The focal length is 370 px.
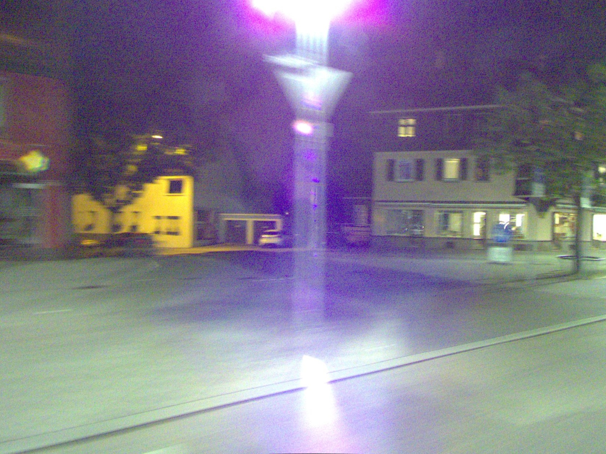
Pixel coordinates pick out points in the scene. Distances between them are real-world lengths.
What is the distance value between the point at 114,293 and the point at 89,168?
17473 mm

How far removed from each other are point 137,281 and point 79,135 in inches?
863

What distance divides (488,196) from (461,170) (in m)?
2.50

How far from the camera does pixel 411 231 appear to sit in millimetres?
27508

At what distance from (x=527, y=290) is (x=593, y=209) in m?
23.8

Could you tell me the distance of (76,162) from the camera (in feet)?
74.3

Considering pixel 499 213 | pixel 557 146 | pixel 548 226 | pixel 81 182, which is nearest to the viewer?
pixel 557 146

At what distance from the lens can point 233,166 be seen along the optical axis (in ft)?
127

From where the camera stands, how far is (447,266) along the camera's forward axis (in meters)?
13.9

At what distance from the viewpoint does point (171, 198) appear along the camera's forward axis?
104ft

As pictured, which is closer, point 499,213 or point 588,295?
point 588,295

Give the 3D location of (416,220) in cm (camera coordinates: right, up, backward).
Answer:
(846, 47, -2744)

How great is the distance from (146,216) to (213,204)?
572 centimetres

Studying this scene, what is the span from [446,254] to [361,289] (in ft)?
39.2

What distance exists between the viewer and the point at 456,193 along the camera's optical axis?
1002 inches

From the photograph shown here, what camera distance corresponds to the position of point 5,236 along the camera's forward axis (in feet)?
46.1

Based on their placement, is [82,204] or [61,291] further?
[82,204]

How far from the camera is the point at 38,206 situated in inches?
519

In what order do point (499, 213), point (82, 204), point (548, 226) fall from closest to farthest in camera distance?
1. point (548, 226)
2. point (499, 213)
3. point (82, 204)

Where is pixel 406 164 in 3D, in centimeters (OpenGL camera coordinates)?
(879, 514, -3137)

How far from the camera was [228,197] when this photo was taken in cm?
3775

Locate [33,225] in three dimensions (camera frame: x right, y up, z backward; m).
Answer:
(-11.00, 0.06, -15.60)

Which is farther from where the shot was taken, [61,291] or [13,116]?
[13,116]
